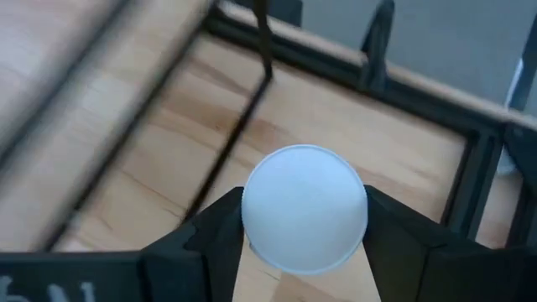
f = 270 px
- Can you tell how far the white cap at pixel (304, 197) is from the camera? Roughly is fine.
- 9 cm.
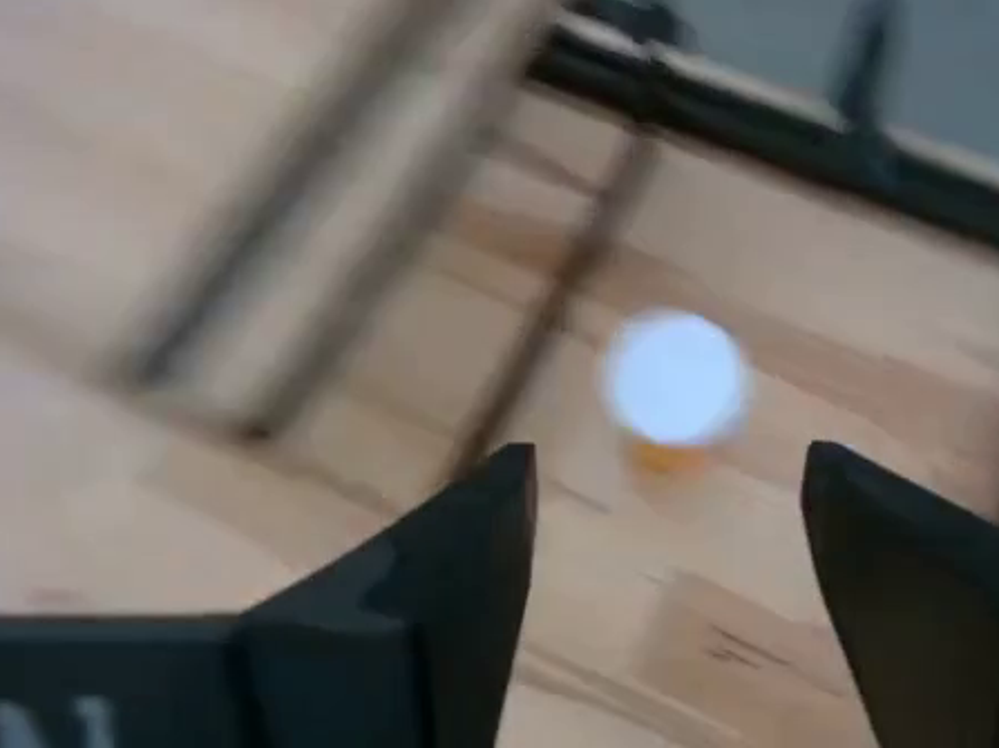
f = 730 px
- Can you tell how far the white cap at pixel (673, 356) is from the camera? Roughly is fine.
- 24 cm.
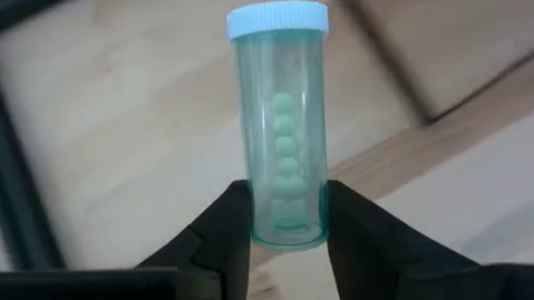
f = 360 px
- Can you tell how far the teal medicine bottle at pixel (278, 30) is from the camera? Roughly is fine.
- 9 cm.
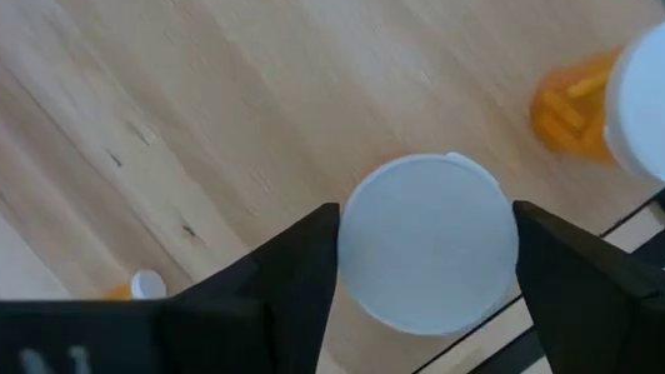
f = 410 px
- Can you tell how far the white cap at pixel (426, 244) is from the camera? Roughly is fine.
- 9 cm.
